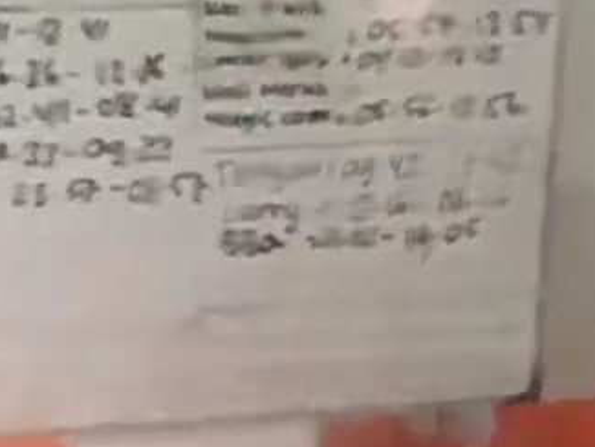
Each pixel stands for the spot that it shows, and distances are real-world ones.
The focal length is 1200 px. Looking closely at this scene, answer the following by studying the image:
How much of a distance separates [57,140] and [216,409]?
0.260m

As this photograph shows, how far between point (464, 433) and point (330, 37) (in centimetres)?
43.4

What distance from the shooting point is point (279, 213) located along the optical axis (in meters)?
0.964

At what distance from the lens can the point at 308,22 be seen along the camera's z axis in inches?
36.56

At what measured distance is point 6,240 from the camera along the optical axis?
2.960ft

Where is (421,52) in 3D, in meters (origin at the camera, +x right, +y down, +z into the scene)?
(0.096, -0.133, 0.960)

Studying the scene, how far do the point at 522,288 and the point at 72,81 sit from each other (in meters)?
0.414

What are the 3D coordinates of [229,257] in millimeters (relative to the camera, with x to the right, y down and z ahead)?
(-54, 27, 960)

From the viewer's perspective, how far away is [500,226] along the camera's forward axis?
1013mm

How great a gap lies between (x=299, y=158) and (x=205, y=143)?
0.078 m

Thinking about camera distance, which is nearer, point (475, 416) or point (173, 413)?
point (173, 413)

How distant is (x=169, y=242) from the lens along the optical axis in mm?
941

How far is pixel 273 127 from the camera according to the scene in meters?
0.944

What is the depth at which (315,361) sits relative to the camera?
100.3 centimetres

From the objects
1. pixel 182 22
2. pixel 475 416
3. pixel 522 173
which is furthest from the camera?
pixel 475 416

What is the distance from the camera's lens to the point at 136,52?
897 millimetres

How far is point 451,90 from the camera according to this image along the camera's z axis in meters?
0.975

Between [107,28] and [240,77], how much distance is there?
109 millimetres

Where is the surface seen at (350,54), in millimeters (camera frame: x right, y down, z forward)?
(40, -131, 946)

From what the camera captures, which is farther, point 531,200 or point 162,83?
point 531,200

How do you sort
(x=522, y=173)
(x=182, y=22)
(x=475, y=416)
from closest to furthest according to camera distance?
(x=182, y=22) → (x=522, y=173) → (x=475, y=416)

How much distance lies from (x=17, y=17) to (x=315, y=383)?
385mm

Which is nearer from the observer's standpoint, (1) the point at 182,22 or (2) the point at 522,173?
(1) the point at 182,22
